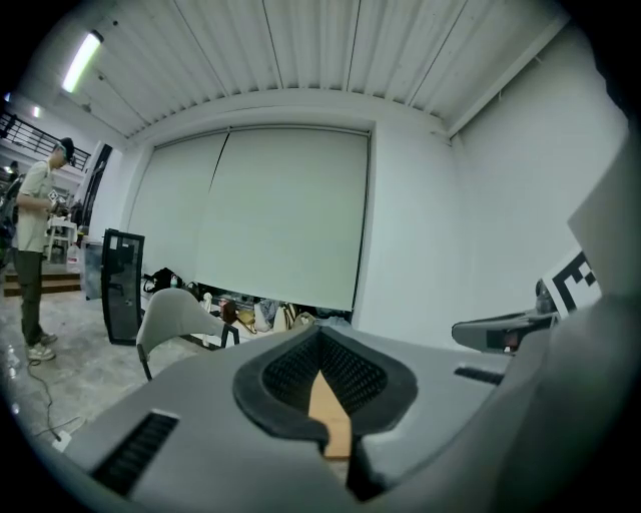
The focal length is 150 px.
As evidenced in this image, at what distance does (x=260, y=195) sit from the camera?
1.466 meters

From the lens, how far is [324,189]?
4.800ft

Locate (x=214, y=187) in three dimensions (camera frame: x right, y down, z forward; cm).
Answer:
(-120.5, -76.3, 149.3)

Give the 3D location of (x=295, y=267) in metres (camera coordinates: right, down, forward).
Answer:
(-0.211, 0.131, 1.418)

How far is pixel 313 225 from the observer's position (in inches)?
56.64

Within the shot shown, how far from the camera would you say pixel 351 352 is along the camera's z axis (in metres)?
0.075

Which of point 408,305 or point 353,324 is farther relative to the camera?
point 353,324

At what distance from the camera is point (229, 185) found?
4.877 ft

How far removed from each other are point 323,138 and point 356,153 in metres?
0.424

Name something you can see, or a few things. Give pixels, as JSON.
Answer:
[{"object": "table", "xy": [329, 412]}]

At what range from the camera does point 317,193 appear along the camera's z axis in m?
1.460

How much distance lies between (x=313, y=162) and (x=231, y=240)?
3.924 ft

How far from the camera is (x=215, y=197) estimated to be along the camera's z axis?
1.483m

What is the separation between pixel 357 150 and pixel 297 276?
1.517 meters

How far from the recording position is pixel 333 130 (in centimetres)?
151.3

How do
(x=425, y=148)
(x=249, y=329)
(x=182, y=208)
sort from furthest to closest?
(x=182, y=208)
(x=425, y=148)
(x=249, y=329)

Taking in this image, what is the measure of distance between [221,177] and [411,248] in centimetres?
214.3
